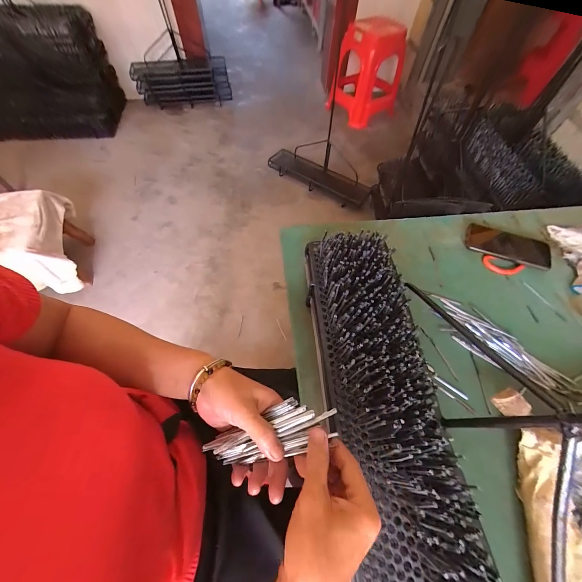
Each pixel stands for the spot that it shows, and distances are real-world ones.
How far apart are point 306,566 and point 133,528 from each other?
0.502 feet

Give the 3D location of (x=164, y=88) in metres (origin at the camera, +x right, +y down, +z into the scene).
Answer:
(-0.874, -1.394, 1.797)

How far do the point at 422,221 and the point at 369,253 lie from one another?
28.9 cm

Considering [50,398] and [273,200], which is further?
[273,200]

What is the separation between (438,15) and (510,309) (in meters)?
2.02

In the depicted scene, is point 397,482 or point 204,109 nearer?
point 397,482

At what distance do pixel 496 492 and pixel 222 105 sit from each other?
100.18 inches

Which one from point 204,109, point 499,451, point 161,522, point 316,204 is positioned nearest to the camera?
point 161,522

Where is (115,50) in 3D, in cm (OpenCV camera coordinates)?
(-131.2, -179.8, 195.1)

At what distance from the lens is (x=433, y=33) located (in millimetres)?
1591

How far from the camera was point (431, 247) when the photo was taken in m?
0.58

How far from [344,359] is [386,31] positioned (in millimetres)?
2138

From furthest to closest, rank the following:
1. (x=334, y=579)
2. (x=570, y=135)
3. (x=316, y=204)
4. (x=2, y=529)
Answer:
(x=316, y=204)
(x=570, y=135)
(x=334, y=579)
(x=2, y=529)

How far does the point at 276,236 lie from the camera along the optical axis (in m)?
1.31

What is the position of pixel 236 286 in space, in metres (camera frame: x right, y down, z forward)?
(-0.262, -0.023, 1.262)

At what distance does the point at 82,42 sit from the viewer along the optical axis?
1.62 m

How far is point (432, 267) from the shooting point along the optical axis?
1.893 feet

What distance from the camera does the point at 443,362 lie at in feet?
1.50

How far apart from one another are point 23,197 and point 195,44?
1502 millimetres

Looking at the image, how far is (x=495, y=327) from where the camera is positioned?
0.49 m

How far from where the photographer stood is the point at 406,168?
1265 mm

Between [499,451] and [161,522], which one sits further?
[499,451]

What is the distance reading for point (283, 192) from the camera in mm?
1560
